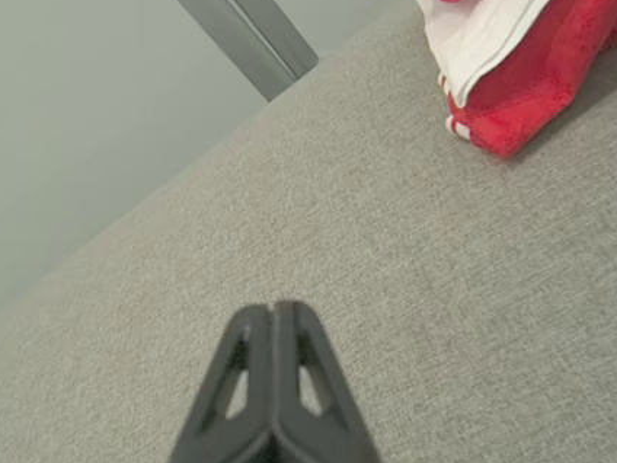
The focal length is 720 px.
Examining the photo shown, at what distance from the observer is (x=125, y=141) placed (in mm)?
732

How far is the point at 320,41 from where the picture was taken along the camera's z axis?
0.702 metres

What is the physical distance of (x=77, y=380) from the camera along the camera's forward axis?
0.348 metres

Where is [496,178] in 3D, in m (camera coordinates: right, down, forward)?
(0.066, -0.019, 0.259)

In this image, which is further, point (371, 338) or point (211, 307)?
point (211, 307)

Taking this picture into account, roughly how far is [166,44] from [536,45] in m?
0.500

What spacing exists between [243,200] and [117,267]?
0.319 ft

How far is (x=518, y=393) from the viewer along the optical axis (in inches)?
7.87

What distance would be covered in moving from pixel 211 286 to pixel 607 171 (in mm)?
173

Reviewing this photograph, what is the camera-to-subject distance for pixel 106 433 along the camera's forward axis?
0.984 ft

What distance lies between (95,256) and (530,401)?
1.027ft

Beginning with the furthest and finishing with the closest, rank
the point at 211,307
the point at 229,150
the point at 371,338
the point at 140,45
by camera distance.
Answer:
the point at 140,45, the point at 229,150, the point at 211,307, the point at 371,338

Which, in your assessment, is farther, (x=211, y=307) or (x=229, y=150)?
(x=229, y=150)

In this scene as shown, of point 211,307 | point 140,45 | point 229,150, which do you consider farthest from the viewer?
point 140,45

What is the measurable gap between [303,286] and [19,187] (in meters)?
0.551

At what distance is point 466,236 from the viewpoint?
0.249m

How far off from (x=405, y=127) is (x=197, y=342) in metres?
0.129

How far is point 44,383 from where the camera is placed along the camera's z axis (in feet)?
1.215

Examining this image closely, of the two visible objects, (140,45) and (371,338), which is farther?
(140,45)

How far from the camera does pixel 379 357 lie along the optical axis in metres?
0.237

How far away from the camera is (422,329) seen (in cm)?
23.3

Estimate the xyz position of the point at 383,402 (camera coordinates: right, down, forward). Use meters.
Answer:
(0.023, 0.053, 0.224)

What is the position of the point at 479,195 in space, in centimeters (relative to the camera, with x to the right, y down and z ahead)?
(6.0, -1.2, 25.8)
